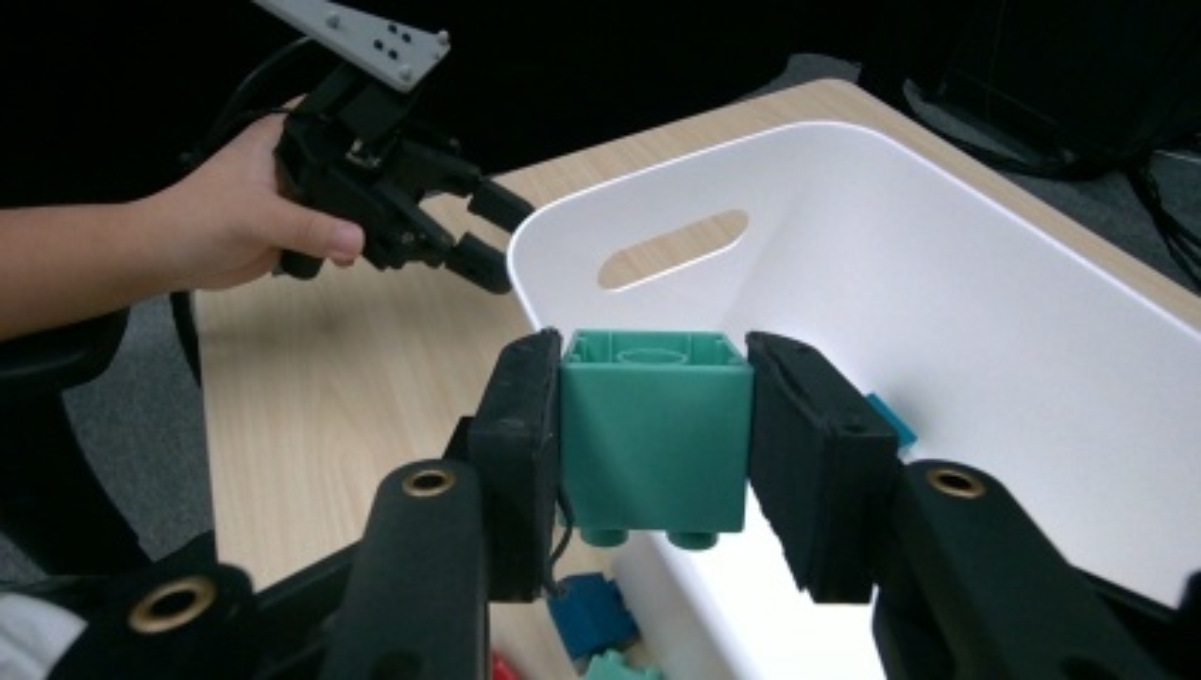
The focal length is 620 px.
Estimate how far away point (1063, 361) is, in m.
0.231
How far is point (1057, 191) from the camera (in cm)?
149.1
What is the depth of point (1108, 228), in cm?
140.2
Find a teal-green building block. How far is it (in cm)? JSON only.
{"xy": [652, 432], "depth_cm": 9.6}
